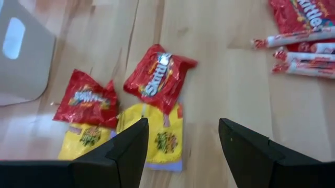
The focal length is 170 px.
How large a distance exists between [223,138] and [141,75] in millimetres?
144

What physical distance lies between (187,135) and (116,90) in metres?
0.110

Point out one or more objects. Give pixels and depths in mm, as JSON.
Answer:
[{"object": "yellow packet", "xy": [162, 141], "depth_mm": 184}, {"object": "red packet", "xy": [157, 78], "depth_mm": 206}]

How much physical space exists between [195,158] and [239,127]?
0.102 m

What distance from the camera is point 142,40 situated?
24.2 centimetres

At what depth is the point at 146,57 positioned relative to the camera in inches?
8.84

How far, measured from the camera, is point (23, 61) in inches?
8.65

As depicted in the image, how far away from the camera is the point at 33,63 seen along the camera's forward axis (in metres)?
0.235

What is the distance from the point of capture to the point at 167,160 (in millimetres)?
180

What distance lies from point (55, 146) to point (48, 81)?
0.340ft

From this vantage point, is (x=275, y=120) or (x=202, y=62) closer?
(x=275, y=120)

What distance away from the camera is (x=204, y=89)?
198 millimetres

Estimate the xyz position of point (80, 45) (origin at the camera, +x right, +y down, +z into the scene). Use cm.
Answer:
(-13.9, -7.9, 26.6)

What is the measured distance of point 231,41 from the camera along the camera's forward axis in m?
0.209

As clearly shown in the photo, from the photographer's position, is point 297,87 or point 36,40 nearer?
point 297,87

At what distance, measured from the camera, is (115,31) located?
0.849 ft

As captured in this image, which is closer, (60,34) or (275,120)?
(275,120)

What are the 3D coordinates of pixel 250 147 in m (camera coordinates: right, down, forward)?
(0.035, 0.022, 0.072)
